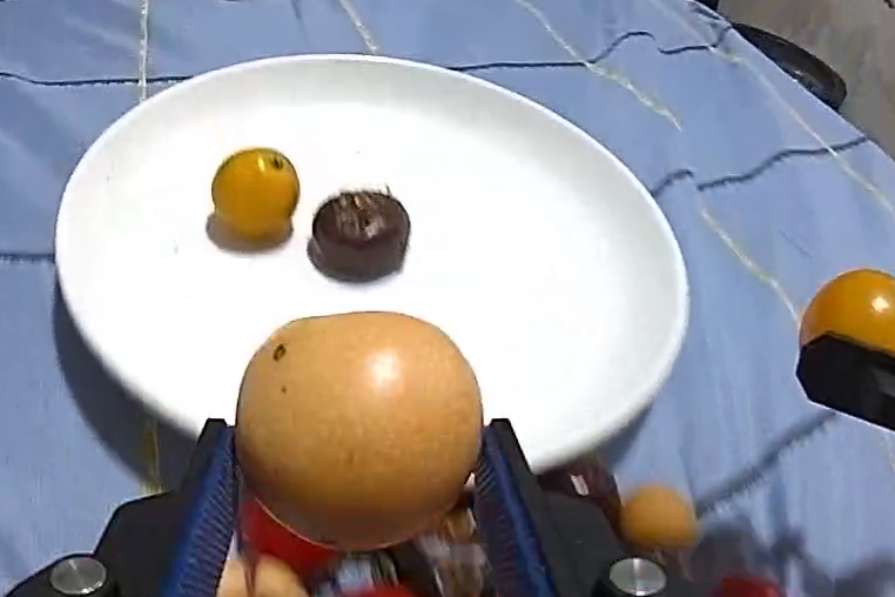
Scanning sideways across the image, starting from which edge, right or left, would the small yellow fruit seen at (254,189) turn up sooner?
=> left
If a background remover erased everything farther away than the nearer of the dark brown fruit seen at (358,234) and the large tan round fruit seen at (358,428), would the dark brown fruit seen at (358,234) be erased?
=> yes
If the left half of the photo were blacked out, could you still see the small yellow fruit seen at (254,189)?
=> no
